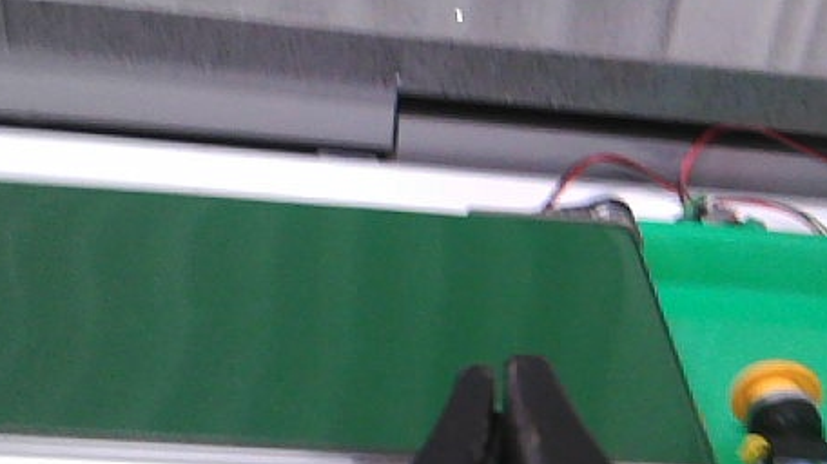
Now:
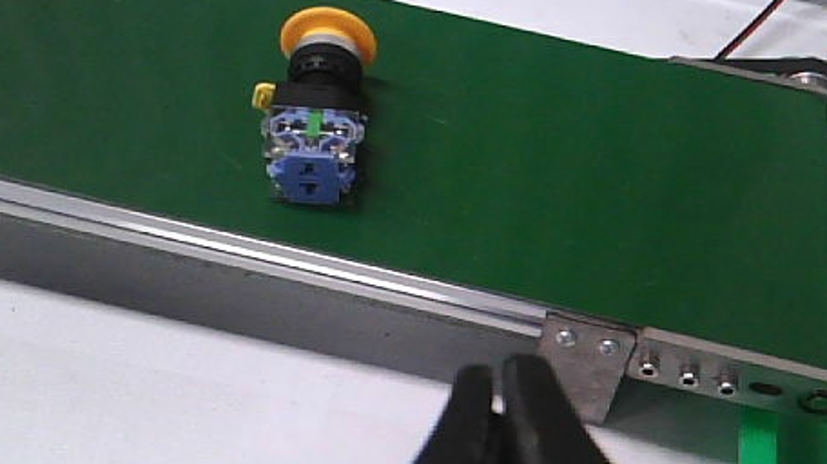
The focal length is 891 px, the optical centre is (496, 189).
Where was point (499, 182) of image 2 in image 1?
[291, 340]
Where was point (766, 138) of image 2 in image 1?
[578, 268]
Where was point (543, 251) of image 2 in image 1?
[350, 401]
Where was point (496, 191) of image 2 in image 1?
[288, 350]
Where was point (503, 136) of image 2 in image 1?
[293, 298]
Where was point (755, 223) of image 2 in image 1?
[584, 343]
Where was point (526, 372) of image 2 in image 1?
on the gripper
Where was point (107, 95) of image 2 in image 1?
out of view
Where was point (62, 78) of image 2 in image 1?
out of view
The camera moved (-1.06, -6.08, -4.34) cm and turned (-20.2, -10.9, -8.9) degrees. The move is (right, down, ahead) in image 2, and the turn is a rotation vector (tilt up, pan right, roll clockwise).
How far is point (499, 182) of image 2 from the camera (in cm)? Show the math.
Same point in image 1: (291, 340)
Lens distortion: small
Corrected for the turn = (291, 340) rotated by (20.2, 10.9, 8.9) degrees = (468, 3)
Parallax in y = 3 - 182 = -179 px
Pixels from centre = 3 - 189 = -186 px
Depth = (focal length × move down - pixels from centre × move ahead) / parallax = (891 × (-6.08) - (-186) × (-4.34)) / (-179) = (-5417.28 - 807.24) / (-179) = -6224.52 / (-179) = 34.8 cm
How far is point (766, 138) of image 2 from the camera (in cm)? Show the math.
Same point in image 1: (578, 268)
Lens distortion: small
Corrected for the turn = (578, 268) rotated by (20.2, 10.9, 8.9) degrees = (772, -28)
Parallax in y = -28 - 138 = -166 px
Pixels from centre = -28 - 189 = -217 px
Depth = (focal length × move down - pixels from centre × move ahead) / parallax = (891 × (-6.08) - (-217) × (-4.34)) / (-166) = (-5417.28 - 941.78) / (-166) = -6359.06 / (-166) = 38.3 cm
